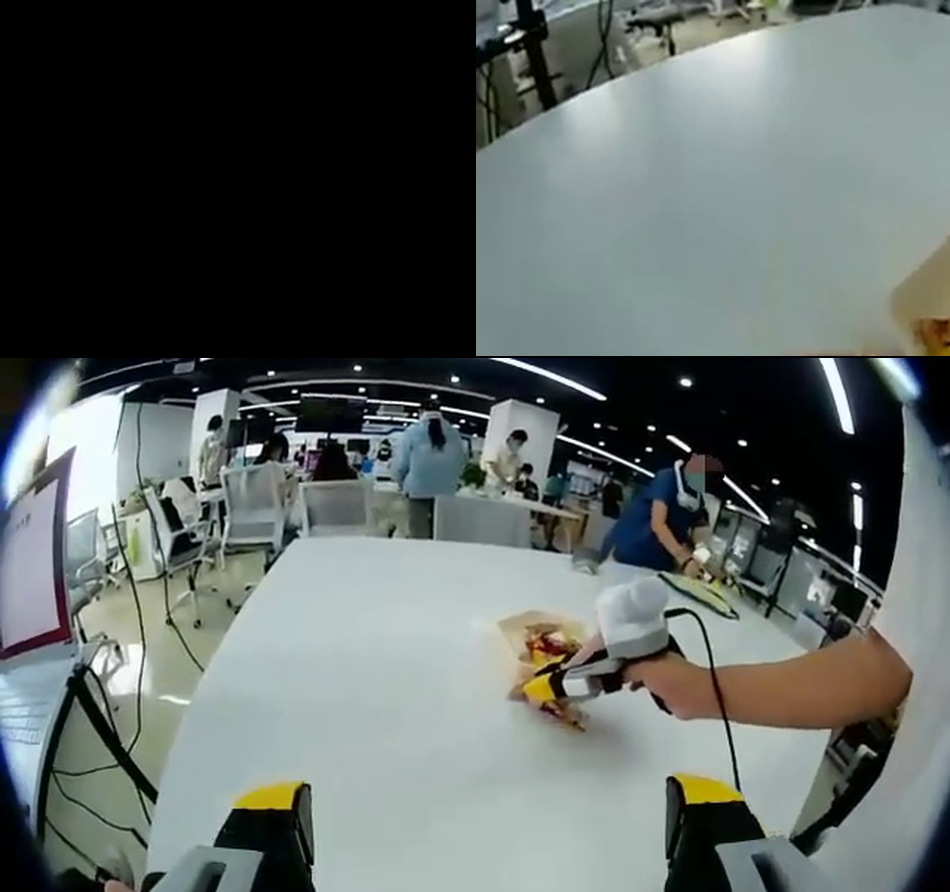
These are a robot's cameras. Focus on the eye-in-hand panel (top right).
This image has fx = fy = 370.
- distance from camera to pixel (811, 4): 201.0 centimeters
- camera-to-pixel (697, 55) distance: 52.5 centimeters
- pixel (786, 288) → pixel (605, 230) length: 12.9 centimeters
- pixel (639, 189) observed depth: 27.3 centimeters
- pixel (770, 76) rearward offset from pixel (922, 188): 19.3 centimeters
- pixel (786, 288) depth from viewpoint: 17.9 centimeters
